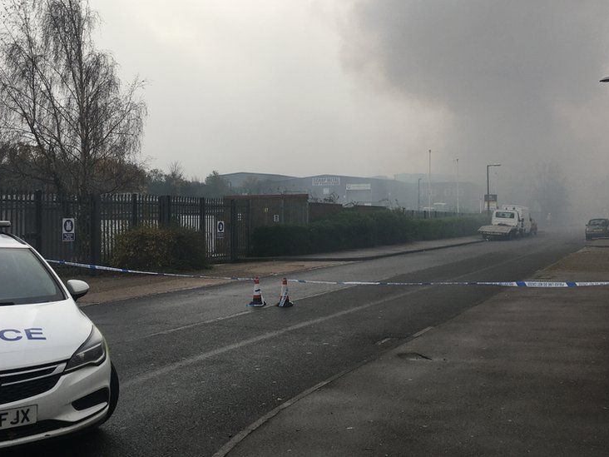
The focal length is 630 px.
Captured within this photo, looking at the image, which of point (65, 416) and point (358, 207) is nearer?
point (65, 416)

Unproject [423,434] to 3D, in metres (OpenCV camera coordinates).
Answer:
(0.93, 1.62, 4.89)

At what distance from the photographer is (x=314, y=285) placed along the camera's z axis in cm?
1593

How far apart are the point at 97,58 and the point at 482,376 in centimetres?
1979

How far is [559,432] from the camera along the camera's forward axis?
4865mm

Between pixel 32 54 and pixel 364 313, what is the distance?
52.3ft

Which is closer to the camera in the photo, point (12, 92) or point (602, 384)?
point (602, 384)

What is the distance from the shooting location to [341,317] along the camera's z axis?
10.9 metres

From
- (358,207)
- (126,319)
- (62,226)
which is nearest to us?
(126,319)

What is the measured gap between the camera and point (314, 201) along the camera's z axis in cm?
3938

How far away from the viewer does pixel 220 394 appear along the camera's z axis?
6170 millimetres

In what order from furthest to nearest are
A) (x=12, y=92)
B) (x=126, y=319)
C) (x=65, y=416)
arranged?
(x=12, y=92)
(x=126, y=319)
(x=65, y=416)

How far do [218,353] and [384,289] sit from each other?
767cm

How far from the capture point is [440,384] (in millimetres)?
6409

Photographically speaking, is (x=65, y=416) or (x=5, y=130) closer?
(x=65, y=416)

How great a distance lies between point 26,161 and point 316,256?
1159 centimetres

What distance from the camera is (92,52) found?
74.0ft

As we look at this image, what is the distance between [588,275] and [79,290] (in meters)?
15.1

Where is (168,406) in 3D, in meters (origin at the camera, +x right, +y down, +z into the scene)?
(-1.24, 1.63, 5.79)

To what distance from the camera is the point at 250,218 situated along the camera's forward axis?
2586 centimetres

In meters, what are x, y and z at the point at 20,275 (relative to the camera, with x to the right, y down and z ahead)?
(-2.54, 0.42, 5.75)

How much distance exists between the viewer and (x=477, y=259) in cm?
2548

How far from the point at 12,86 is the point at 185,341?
51.5 ft
